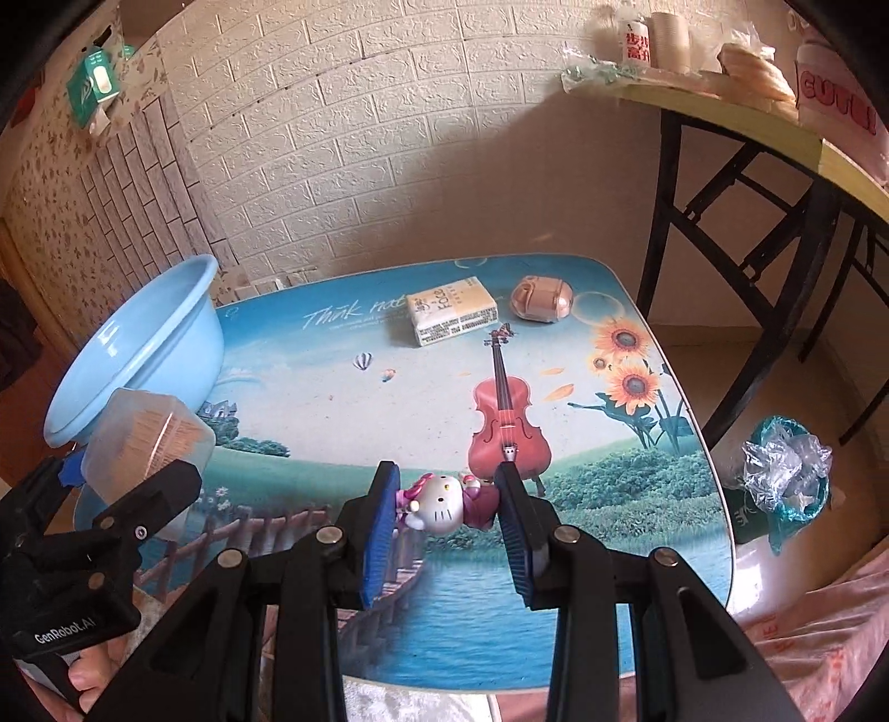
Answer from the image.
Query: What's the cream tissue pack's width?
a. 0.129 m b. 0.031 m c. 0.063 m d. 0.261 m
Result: c.
